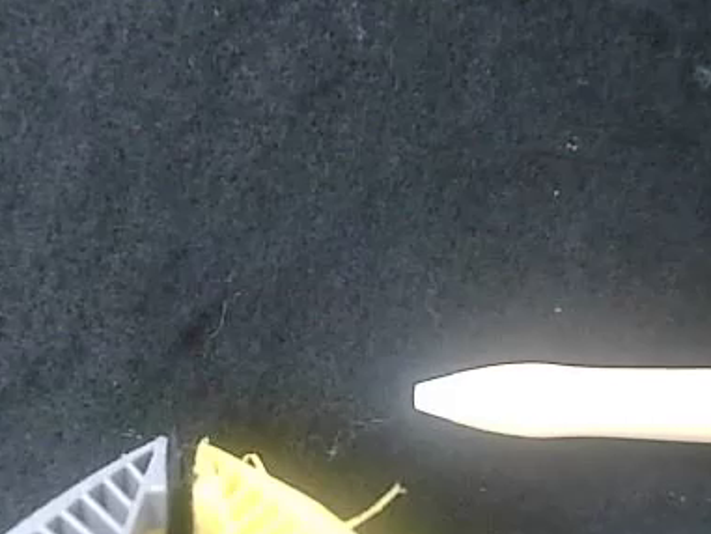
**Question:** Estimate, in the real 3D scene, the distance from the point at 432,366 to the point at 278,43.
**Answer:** 6.3 centimetres.

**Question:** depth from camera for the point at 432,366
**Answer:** 14.6 centimetres.

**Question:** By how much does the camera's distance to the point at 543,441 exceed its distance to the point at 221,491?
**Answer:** 2.8 centimetres.

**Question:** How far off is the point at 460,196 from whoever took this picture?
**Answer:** 15.0 centimetres.

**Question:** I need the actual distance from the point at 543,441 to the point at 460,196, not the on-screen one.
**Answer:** 4.4 centimetres.

